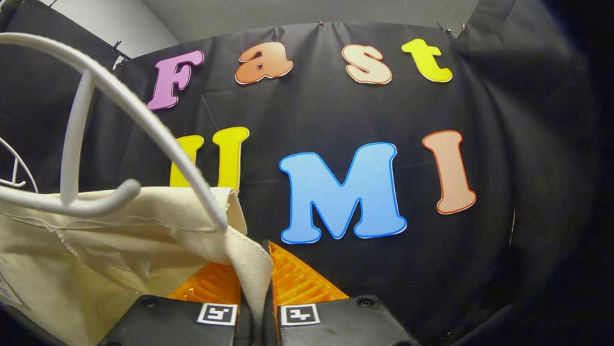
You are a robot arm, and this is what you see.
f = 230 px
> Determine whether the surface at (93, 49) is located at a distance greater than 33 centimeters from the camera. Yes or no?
Yes
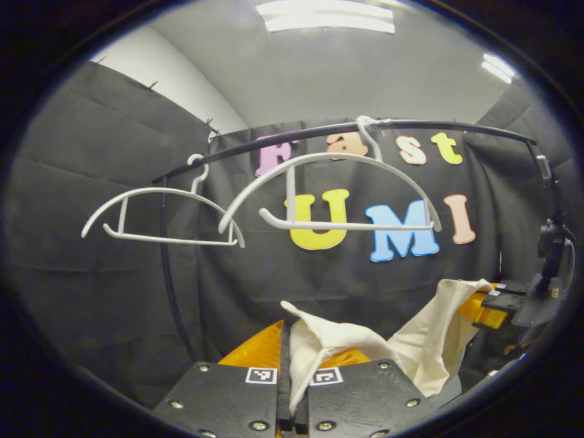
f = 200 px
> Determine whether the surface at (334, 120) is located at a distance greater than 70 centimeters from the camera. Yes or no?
Yes
